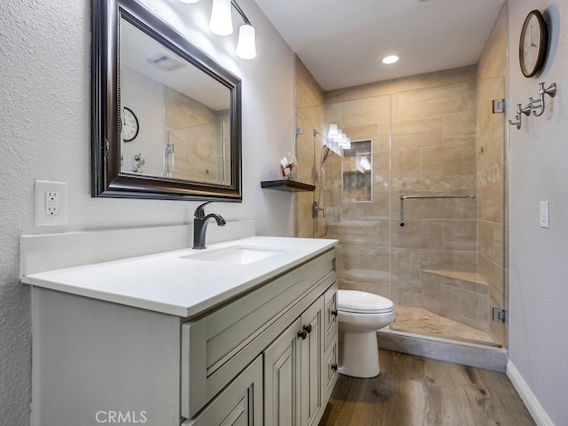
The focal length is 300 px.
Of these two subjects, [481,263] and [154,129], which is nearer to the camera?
[154,129]

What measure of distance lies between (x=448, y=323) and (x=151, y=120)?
2.66 metres

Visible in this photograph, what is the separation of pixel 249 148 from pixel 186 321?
1417mm

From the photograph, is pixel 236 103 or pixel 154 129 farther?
pixel 236 103

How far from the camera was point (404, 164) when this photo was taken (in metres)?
2.96

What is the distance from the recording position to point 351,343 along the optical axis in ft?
6.31

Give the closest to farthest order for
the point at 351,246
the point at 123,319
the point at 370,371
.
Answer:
the point at 123,319 < the point at 370,371 < the point at 351,246

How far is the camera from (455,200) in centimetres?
282

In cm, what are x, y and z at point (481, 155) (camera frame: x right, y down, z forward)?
(166, -49, 262)

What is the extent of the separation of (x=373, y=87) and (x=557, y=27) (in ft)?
6.34

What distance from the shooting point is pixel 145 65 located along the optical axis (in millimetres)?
1108

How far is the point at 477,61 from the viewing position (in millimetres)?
2773

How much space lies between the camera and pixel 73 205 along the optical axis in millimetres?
859

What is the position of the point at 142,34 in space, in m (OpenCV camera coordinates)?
(-0.52, -0.66, 1.08)

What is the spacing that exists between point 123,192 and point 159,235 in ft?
0.73

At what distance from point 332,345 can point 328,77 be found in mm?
2531

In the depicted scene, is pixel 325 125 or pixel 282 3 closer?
pixel 282 3

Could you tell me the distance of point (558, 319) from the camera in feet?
4.38

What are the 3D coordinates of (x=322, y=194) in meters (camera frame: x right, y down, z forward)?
(0.39, -0.19, 3.12)

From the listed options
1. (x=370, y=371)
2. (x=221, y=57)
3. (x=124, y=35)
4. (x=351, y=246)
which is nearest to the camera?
(x=124, y=35)

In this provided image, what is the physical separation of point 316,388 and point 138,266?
917 mm

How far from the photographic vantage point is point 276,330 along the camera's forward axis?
2.96ft

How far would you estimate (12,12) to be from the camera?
72cm
